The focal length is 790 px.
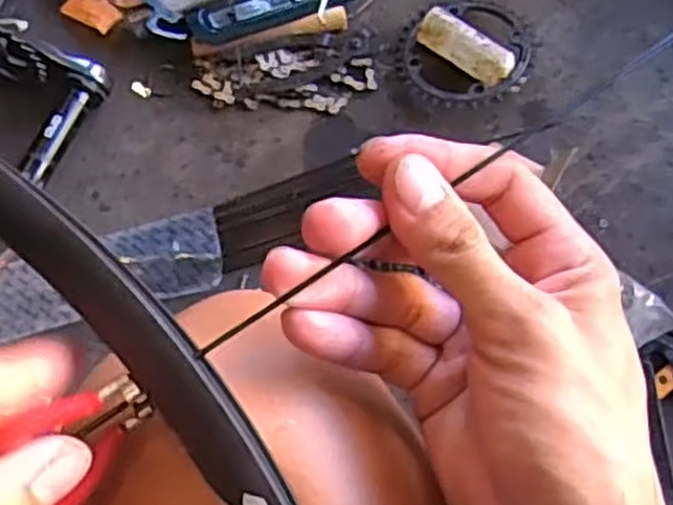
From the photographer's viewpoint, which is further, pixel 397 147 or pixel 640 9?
pixel 640 9

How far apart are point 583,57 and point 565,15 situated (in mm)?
48

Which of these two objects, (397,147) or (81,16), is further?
(81,16)

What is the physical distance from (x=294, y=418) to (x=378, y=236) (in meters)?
0.063

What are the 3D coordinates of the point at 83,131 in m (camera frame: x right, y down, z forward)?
(-0.243, -0.116, 0.773)

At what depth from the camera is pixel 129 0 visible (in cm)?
81.2

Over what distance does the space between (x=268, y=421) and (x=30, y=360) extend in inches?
2.91

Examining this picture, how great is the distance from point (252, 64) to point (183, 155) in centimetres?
11.3

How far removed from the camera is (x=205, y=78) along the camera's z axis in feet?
2.588

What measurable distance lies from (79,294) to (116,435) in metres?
0.042

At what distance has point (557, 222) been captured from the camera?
0.259m

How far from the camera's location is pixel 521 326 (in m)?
0.224

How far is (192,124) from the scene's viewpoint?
0.787 meters

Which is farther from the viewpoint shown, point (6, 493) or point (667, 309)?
point (667, 309)

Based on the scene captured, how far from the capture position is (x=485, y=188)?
0.851 ft

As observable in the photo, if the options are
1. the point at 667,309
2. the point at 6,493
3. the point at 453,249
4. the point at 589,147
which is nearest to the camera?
the point at 6,493

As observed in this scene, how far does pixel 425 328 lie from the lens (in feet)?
0.870

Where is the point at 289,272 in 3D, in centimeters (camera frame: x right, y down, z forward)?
(-1.4, 0.6, 23.8)

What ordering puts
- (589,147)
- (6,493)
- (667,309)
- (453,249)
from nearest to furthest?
(6,493)
(453,249)
(667,309)
(589,147)

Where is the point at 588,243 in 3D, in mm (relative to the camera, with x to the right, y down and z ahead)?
(83, -3, 257)

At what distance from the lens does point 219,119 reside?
78.7 cm

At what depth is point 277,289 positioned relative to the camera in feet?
0.778

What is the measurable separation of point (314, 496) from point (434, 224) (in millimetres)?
90
